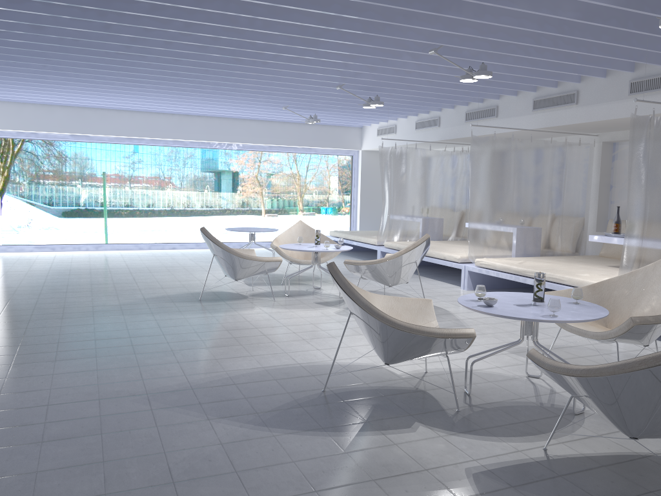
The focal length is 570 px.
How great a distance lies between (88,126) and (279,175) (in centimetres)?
441

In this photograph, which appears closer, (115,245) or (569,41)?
(569,41)

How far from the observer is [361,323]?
315 centimetres

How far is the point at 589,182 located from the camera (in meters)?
7.58

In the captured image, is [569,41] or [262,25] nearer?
[262,25]

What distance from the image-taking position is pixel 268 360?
3908 mm

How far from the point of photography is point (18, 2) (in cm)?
431

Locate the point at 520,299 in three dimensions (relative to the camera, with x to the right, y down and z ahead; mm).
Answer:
(1145, 313, 3446)

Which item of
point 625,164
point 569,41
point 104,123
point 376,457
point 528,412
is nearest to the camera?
point 376,457

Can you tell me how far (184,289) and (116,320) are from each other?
1.63 metres

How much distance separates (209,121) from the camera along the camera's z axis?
10.5 meters

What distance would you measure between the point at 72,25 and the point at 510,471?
4.68 m

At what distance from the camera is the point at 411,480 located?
2317mm

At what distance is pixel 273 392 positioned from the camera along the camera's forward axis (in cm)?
329

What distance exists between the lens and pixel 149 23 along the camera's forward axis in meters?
4.69

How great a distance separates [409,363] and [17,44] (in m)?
4.80

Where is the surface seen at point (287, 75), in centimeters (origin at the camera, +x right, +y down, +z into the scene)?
(-50, -199, 663)

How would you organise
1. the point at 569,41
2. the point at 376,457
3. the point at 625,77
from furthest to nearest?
the point at 625,77 → the point at 569,41 → the point at 376,457

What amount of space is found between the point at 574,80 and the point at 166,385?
5.60 metres

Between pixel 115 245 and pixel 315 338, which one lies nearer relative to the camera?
pixel 315 338

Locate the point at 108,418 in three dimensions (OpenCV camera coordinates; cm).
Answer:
(-111, 85, 286)

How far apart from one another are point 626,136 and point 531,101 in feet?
4.09

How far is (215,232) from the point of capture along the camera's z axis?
41.1 ft
